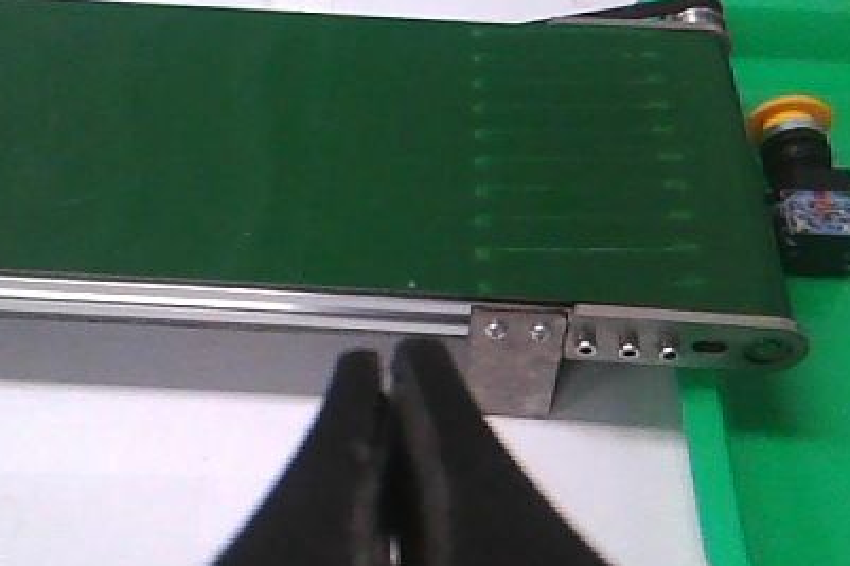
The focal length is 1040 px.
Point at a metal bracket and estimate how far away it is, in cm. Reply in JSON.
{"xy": [514, 357], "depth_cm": 37.5}
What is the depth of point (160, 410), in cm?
40.5
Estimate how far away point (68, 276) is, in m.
0.361
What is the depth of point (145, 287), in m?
0.363
